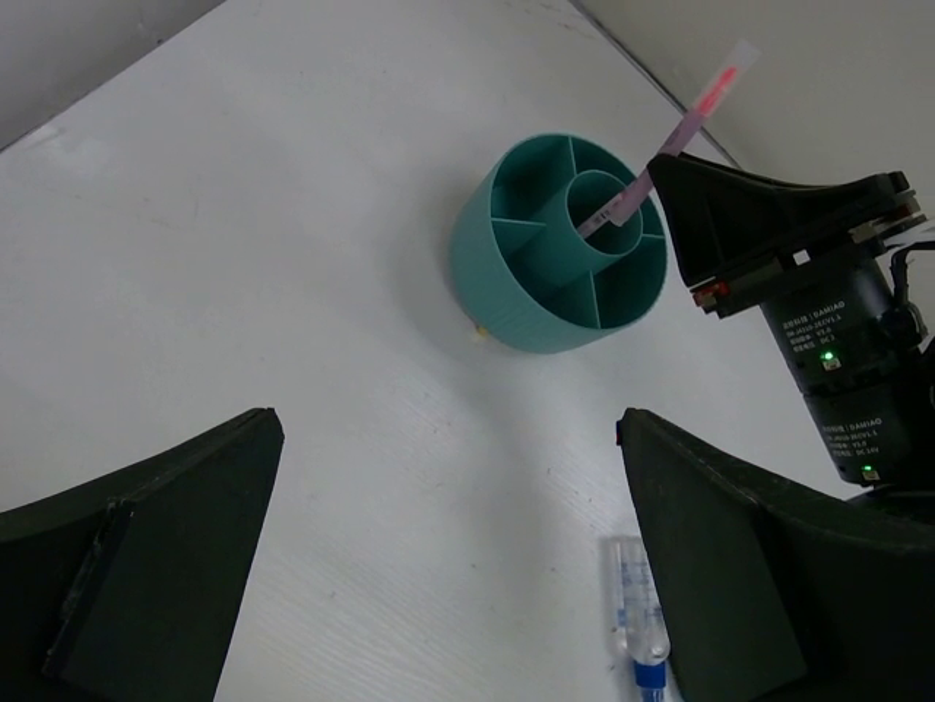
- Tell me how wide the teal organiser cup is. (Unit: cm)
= 14.7
